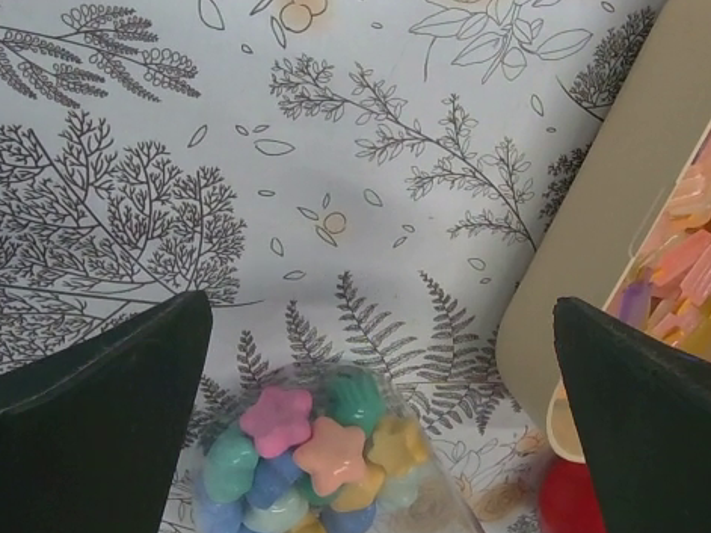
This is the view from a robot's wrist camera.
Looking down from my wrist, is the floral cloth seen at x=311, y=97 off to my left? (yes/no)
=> yes
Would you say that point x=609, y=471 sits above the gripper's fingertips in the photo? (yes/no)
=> no
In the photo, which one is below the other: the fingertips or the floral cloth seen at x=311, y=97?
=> the fingertips
